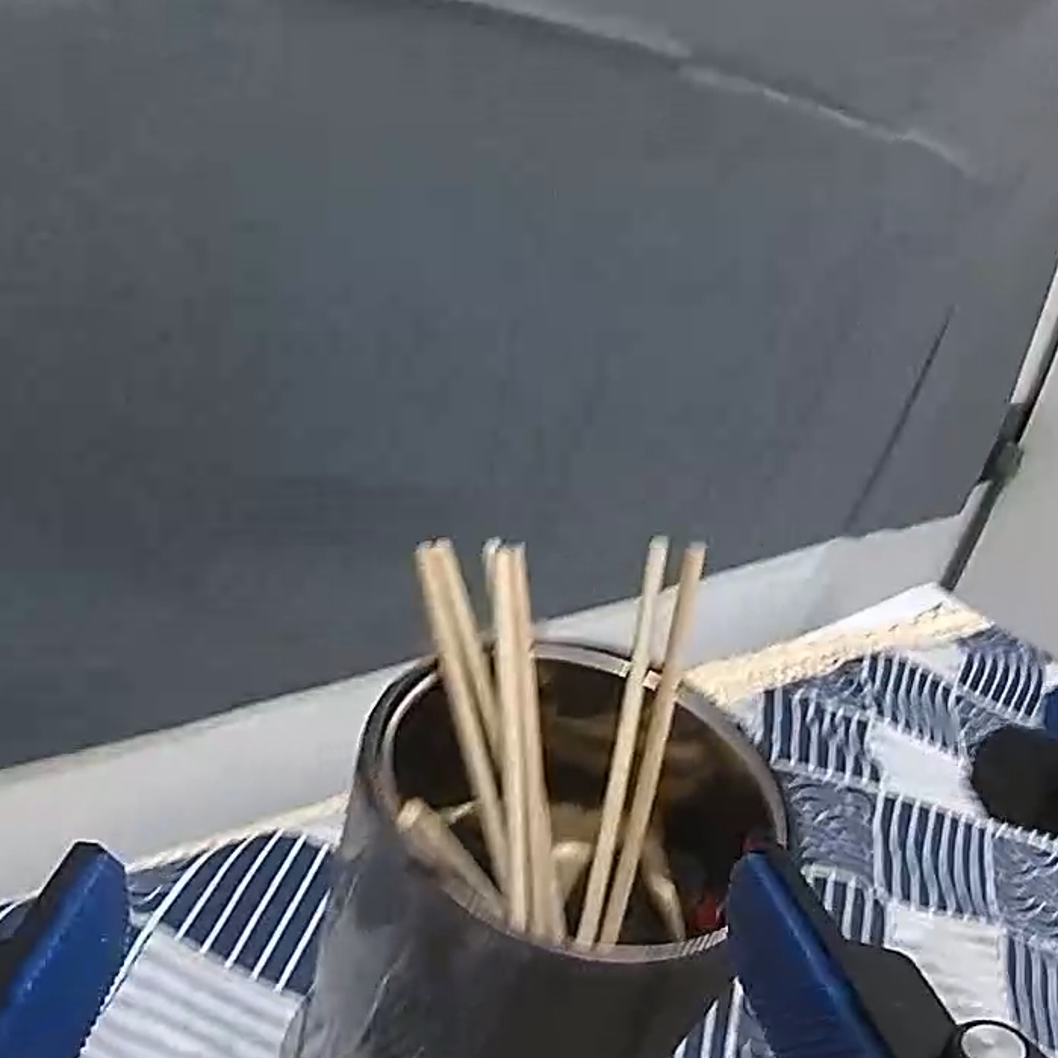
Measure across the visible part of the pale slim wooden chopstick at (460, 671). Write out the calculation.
Real span ≈ 8.5 cm
Endpoints: (433, 547), (506, 878)
Span in the image = √((506 − 433)² + (878 − 547)²) = 339 px
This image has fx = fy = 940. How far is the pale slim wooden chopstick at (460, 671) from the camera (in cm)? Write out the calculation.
Distance from the camera = focal length × real span / span in the image = 940 × 8.5 / 339 = 23.6 cm
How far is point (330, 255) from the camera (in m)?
0.307
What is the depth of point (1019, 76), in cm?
47.1
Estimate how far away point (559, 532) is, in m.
0.474
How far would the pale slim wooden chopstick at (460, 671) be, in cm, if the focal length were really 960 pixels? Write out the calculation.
Distance from the camera = focal length × real span / span in the image = 960 × 8.5 / 339 = 24.1 cm
